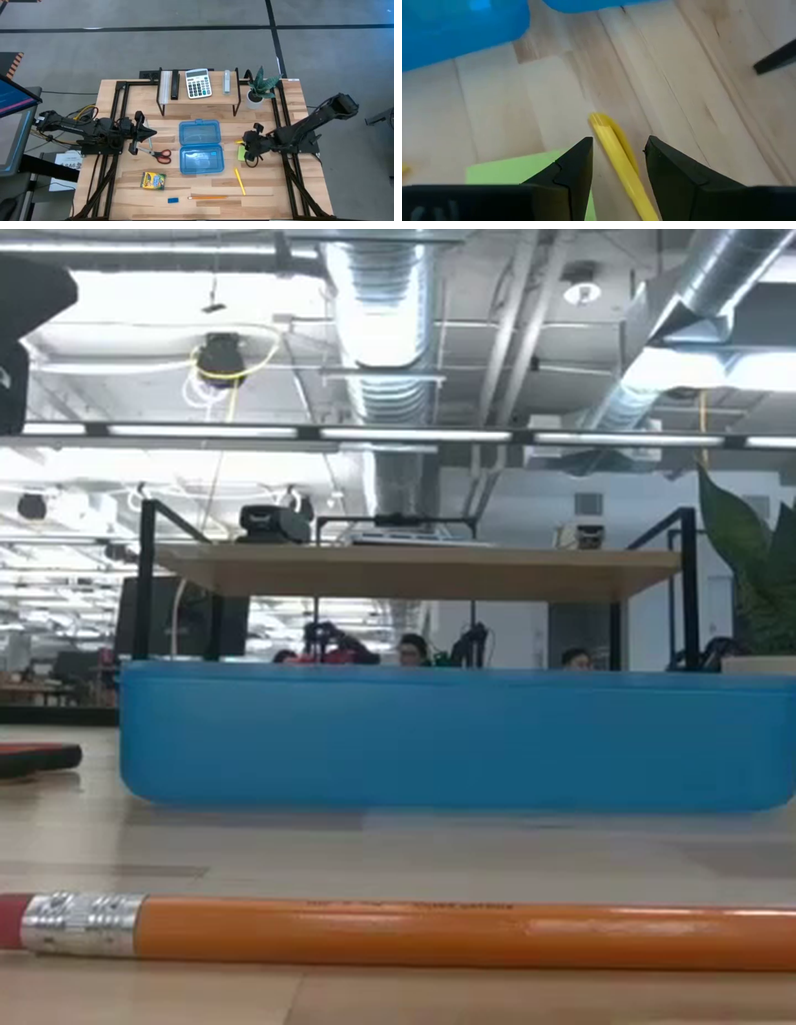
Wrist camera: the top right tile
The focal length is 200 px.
in-plane offset from the gripper's centerline to the green sticky notes seen at (520, 169)	left by 6 cm and down by 3 cm
depth of the green sticky notes seen at (520, 169)	13 cm
wrist image vertical delta from the gripper axis to the yellow pencil seen at (617, 154)	down by 2 cm
